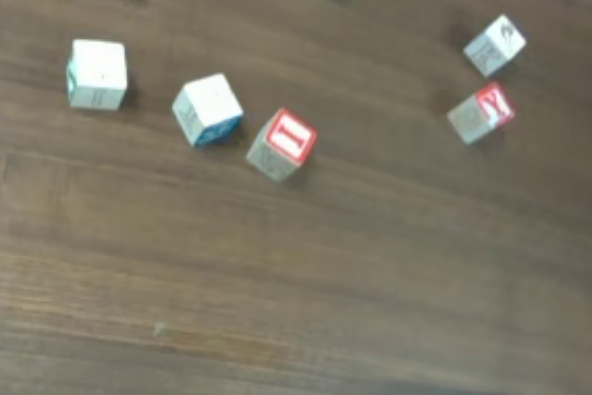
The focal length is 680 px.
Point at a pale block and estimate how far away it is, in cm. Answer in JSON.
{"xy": [94, 69], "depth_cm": 40.0}
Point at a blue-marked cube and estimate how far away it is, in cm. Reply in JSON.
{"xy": [206, 109], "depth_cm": 42.1}
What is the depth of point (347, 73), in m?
0.510
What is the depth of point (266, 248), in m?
0.447
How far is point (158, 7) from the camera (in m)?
0.463
